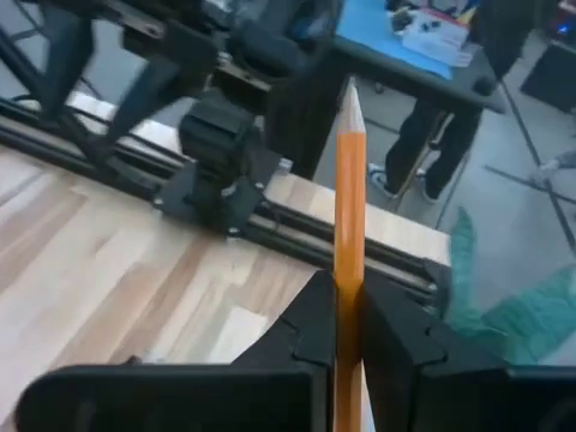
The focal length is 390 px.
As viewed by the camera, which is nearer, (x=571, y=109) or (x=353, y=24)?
(x=353, y=24)

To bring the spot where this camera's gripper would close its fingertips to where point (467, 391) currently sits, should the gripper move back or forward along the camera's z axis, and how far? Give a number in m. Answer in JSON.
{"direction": "back", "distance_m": 0.065}

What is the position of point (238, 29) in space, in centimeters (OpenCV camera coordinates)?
(-3.1, -11.8, 24.8)

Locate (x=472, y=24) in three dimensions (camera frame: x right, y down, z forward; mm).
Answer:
(450, -468, 922)

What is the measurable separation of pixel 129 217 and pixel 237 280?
168 mm

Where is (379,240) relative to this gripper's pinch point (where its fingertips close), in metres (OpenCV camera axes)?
(0.126, 0.019, 0.488)

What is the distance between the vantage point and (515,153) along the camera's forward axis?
3002 mm

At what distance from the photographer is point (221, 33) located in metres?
0.244

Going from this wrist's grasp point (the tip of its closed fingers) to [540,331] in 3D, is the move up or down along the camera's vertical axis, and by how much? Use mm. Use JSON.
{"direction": "down", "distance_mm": 70}

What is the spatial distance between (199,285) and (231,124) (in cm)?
19.4

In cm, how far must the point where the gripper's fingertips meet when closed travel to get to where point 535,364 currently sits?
26.4

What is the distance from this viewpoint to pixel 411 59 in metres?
0.821

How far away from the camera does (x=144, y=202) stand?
0.550m

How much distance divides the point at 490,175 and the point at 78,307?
9.222 feet

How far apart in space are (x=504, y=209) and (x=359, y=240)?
2.666 m

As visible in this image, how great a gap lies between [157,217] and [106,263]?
94 mm

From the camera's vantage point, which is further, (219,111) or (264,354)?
(219,111)

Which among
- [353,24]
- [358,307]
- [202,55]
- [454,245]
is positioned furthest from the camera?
[353,24]

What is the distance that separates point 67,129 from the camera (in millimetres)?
507

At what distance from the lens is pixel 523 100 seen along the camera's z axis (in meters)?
4.009

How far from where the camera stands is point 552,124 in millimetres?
3729

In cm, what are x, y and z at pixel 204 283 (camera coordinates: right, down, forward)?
(-10.1, 8.2, 47.8)

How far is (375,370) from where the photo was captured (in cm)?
7.9

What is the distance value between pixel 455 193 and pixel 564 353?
1068mm

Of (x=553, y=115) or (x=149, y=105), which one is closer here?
(x=149, y=105)

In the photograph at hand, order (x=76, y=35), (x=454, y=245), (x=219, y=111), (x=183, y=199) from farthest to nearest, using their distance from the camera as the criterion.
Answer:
(x=183, y=199)
(x=219, y=111)
(x=454, y=245)
(x=76, y=35)

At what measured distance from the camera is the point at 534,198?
2586 mm
